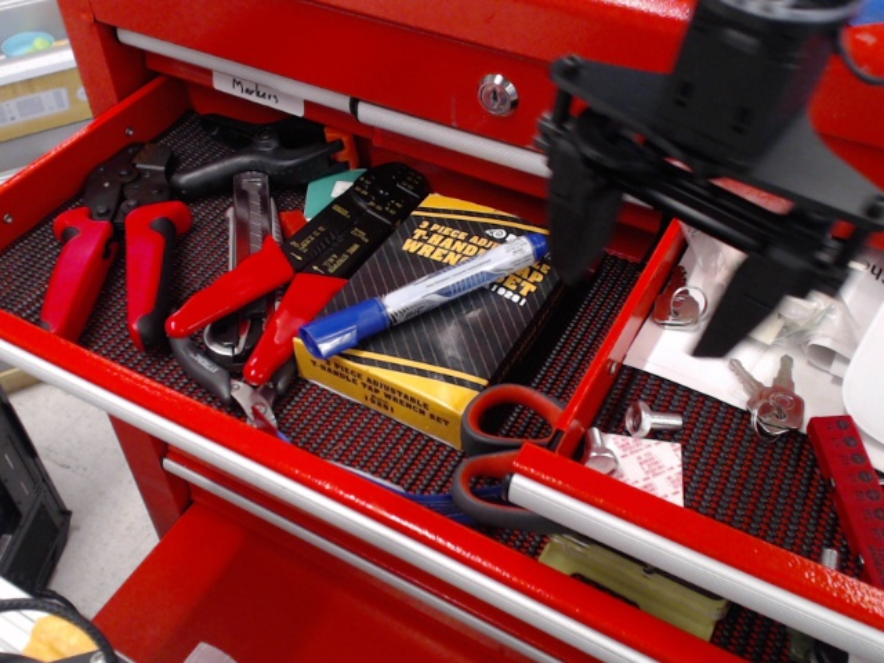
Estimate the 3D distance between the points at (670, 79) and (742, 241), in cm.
5.1
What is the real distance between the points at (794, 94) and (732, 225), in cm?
4.0
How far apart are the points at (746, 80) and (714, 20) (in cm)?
1.6
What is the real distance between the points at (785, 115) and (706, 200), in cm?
3.2
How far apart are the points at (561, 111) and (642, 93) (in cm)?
2.5
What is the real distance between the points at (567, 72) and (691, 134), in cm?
4.3
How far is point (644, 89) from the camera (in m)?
0.235
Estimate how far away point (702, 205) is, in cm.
23.5
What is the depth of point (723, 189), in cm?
23.8
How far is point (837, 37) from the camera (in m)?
0.214
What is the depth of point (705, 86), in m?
0.206
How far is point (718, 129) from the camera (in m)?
0.210
